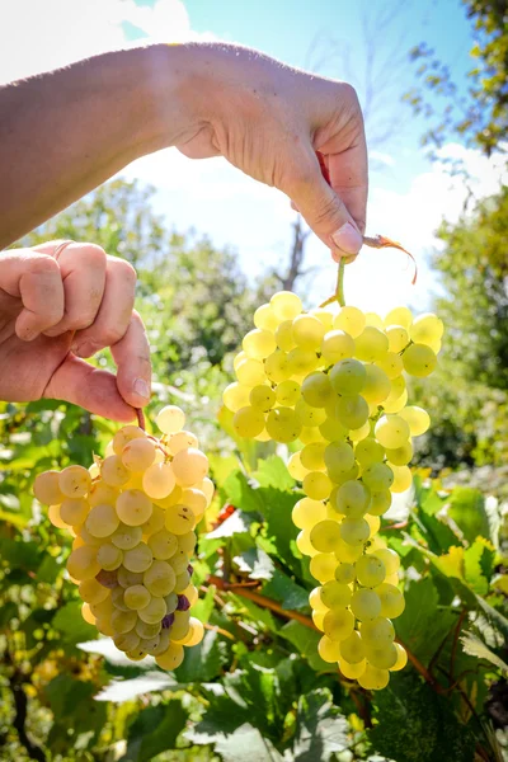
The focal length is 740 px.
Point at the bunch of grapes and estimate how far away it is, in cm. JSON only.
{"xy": [342, 455], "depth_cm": 36.6}
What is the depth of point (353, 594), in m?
0.37
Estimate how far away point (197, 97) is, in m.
0.41
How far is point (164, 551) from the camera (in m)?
0.39
